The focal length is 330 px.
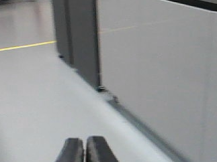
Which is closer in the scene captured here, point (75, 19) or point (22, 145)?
point (22, 145)

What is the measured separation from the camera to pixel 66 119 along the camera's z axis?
1.957 m

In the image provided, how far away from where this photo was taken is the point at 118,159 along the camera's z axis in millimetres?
1611

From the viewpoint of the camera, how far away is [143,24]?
156.4 cm

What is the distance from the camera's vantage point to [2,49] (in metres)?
3.185

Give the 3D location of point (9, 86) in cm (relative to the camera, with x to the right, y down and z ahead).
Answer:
(-72.6, 3.7, 239.8)

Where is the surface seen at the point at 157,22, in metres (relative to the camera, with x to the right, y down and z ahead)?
(0.212, -0.257, 1.466)

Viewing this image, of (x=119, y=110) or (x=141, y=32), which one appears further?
(x=119, y=110)

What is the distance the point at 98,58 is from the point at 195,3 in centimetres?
101.1

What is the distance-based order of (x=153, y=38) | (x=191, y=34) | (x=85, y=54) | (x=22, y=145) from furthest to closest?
(x=85, y=54) → (x=22, y=145) → (x=153, y=38) → (x=191, y=34)

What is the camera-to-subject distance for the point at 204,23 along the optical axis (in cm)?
121.0

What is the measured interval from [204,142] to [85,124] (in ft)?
2.440

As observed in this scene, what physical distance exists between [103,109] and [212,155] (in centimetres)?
84.4

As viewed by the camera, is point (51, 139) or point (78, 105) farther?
point (78, 105)

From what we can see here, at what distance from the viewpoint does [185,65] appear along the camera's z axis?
1361 millimetres

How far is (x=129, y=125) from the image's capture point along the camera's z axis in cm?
188.7

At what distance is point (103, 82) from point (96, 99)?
13.2cm

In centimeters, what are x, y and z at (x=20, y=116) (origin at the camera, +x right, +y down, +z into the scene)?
(-53.6, 21.5, 199.4)

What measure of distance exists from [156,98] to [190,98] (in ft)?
0.853

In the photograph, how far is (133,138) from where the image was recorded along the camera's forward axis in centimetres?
177.1

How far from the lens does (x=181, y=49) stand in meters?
1.356

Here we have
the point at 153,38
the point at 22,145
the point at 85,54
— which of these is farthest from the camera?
the point at 85,54

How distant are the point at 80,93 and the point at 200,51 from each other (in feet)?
3.788
